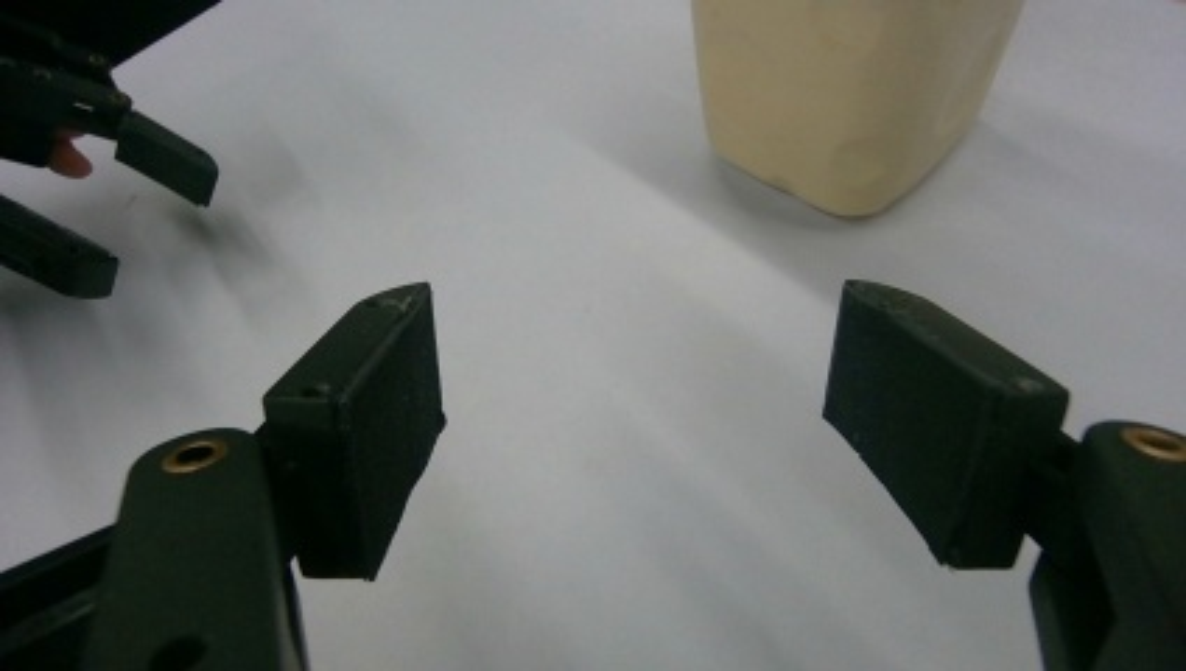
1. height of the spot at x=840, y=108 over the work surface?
It's 54 mm up.
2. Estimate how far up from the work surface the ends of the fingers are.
The tips are 85 mm up.
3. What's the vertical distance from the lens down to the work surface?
It's 184 mm up.
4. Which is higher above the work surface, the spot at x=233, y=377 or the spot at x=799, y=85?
It's the spot at x=799, y=85.
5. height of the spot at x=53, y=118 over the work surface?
Its height is 73 mm.
